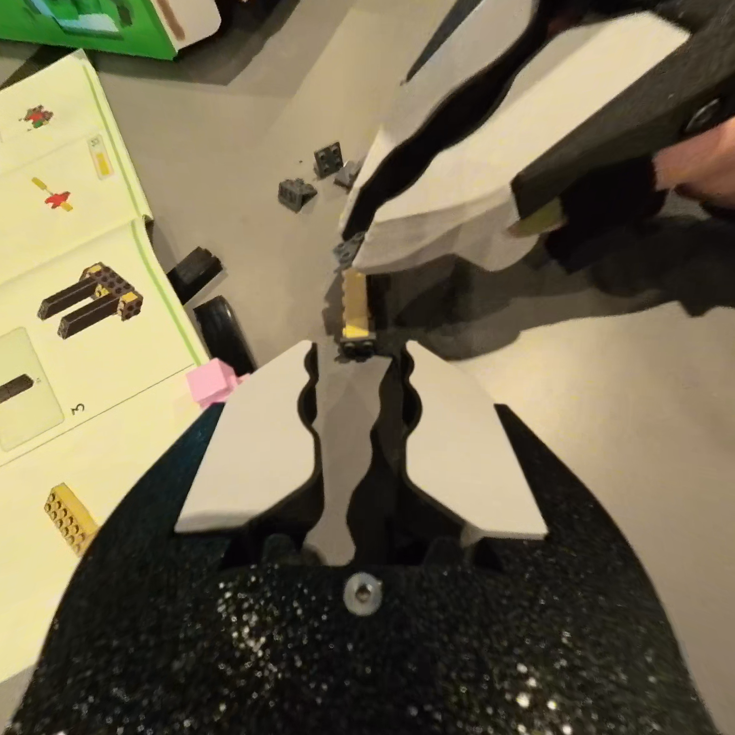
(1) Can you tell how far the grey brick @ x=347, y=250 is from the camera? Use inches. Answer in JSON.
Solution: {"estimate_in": 5.0}
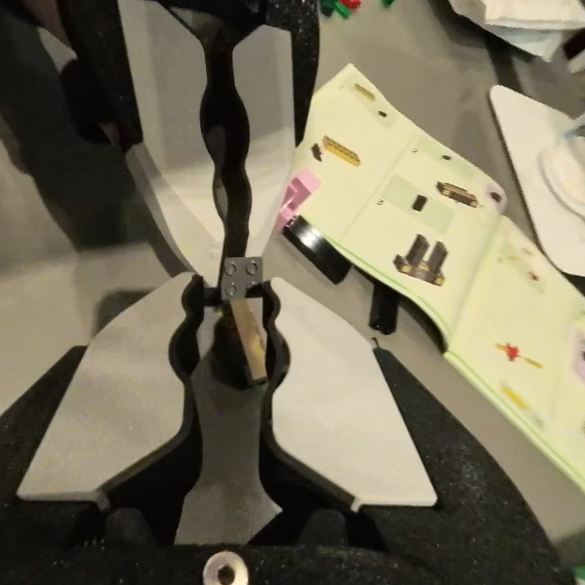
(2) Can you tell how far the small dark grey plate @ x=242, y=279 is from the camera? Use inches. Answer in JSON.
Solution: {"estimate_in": 5.7}
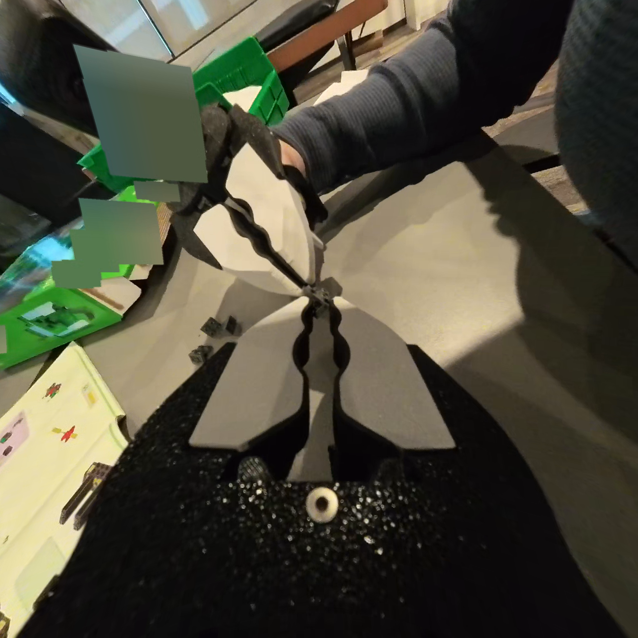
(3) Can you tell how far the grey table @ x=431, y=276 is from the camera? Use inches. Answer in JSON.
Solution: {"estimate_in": 8.0}
